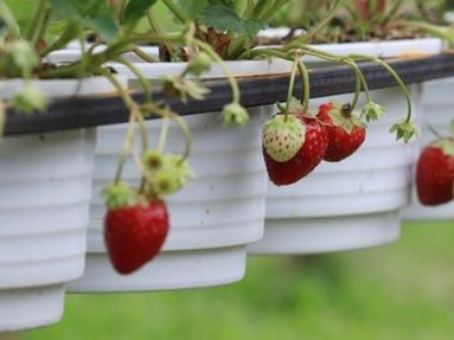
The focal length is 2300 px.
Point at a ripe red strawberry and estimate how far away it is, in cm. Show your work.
Pixel: (133, 228)
Edges: (127, 185), (134, 270)
Span in the image = sqrt((134 - 127)**2 + (270 - 185)**2) = 85 px
Real span ~ 3.6 cm
Depth = focal length * real span / span in the image = 2300 * 3.6 / 85 = 97.4 cm
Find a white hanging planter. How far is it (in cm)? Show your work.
Pixel: (197, 205)
Edges: (138, 290), (268, 61)
Span in the image = sqrt((268 - 138)**2 + (290 - 61)**2) = 263 px
Real span ~ 12.5 cm
Depth = focal length * real span / span in the image = 2300 * 12.5 / 263 = 109.3 cm
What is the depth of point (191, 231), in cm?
108.1
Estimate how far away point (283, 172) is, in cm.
106.0
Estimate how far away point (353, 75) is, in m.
1.138
